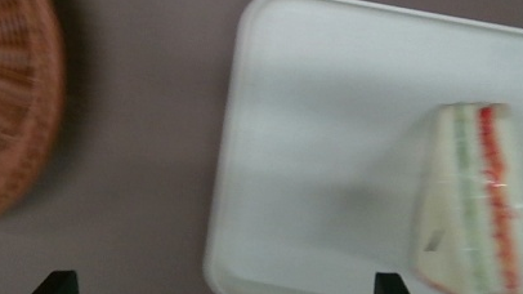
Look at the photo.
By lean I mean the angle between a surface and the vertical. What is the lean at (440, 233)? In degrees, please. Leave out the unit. 12
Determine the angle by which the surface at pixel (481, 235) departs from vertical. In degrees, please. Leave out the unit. 52
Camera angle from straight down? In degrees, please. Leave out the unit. 20
